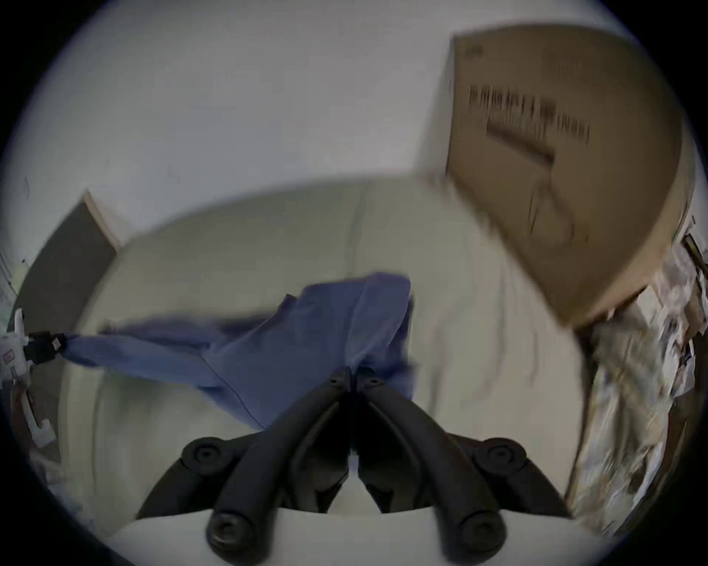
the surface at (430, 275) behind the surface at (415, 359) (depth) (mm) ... 74
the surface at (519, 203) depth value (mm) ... 301
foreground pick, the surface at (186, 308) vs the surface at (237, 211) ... surface at (186, 308)
